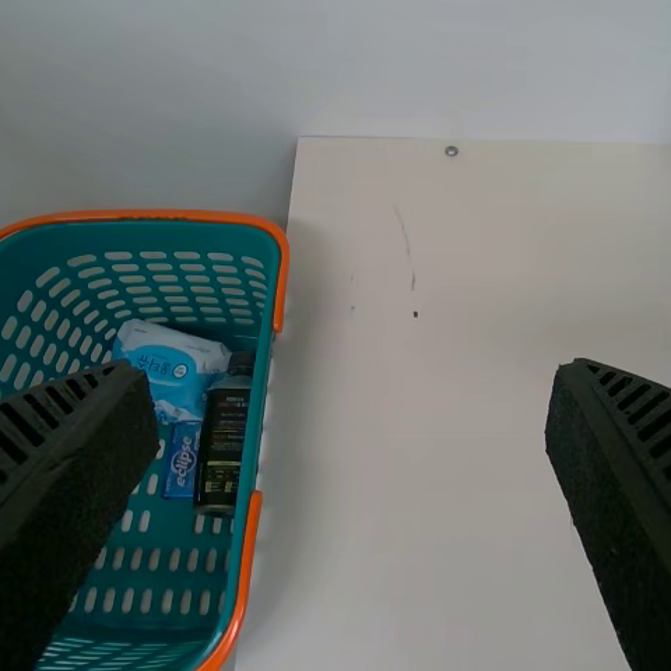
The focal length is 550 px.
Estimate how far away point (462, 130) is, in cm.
59.5
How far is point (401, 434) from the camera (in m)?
0.45
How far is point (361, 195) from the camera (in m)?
0.57
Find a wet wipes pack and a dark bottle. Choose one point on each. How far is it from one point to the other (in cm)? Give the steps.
Wet wipes pack: at (181, 362), depth ≈ 58.1 cm
Dark bottle: at (224, 427), depth ≈ 52.7 cm
Difference across the image ≈ 8.6 cm
Depth difference = 58.1 − 52.7 = 5.4 cm
Total distance = √(difference across the image² + depth difference²) = √(8.6² + 5.4²) = 10.2 cm
